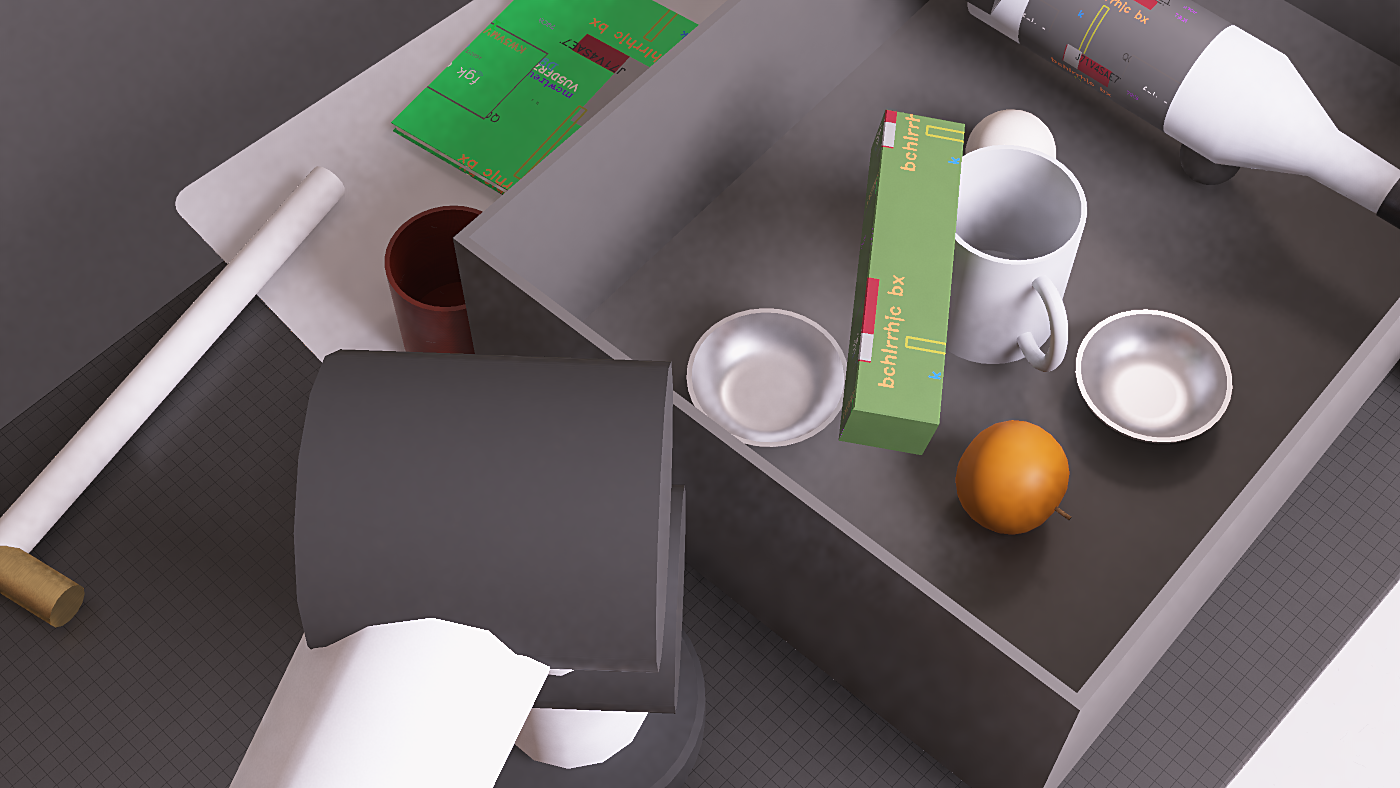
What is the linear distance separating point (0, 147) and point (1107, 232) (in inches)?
31.13

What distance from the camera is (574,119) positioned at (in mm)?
1227

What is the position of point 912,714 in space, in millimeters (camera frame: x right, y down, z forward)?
(113, 170, 989)

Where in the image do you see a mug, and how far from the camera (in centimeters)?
[1013,224], 114.8 centimeters

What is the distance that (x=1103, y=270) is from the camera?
3.848 feet

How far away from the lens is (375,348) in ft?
3.758

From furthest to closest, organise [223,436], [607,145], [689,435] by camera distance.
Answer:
[223,436], [607,145], [689,435]

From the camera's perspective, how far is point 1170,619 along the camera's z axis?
0.941 meters

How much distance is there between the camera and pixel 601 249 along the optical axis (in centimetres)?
111.4

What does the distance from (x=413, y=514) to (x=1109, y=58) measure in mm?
689

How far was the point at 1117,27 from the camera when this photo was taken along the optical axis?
3.727 feet

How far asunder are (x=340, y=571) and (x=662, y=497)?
107 mm

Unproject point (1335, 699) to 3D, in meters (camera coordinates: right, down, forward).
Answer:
(0.692, 0.333, 2.033)

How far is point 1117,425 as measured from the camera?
1.086 meters

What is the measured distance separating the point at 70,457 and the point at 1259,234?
0.741m

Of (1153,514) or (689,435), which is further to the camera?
(1153,514)

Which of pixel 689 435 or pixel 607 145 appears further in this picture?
pixel 607 145

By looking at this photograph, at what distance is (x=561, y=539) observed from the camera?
23.39 inches
